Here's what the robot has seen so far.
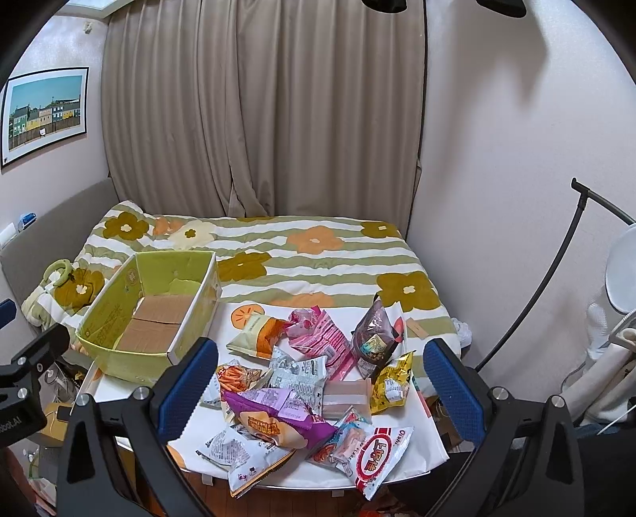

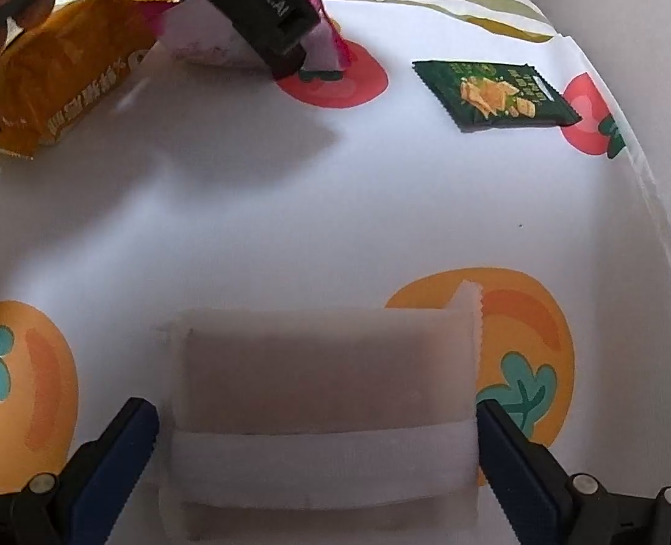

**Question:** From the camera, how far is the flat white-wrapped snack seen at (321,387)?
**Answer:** about 4.1 inches

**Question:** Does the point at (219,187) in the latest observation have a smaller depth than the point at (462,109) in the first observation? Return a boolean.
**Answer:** true

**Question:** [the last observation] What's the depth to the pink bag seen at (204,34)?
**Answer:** about 5.4 inches

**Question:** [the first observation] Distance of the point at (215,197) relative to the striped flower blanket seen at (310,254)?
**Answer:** about 34.7 inches

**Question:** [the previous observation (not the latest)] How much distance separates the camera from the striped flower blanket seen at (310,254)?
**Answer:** about 44.7 inches

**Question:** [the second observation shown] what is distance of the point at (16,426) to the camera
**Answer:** about 3.8 inches

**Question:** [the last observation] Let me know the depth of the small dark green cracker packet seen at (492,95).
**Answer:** about 6.9 inches

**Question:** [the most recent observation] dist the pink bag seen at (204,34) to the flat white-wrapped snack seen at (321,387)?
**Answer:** about 6.1 inches

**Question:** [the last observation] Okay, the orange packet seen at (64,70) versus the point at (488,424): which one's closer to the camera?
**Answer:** the point at (488,424)

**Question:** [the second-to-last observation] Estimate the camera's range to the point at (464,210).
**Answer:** about 40.1 inches

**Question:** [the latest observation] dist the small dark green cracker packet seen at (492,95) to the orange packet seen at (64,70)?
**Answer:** about 8.4 inches

